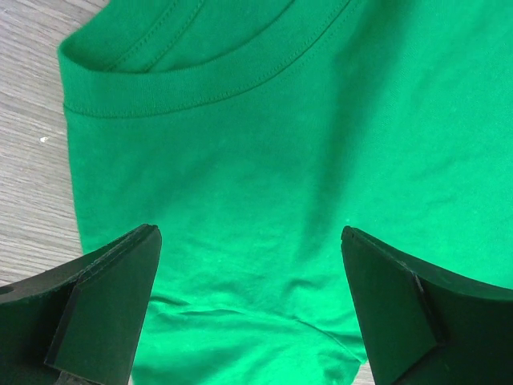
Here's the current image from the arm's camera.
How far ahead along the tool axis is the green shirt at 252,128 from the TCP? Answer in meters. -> about 0.044 meters
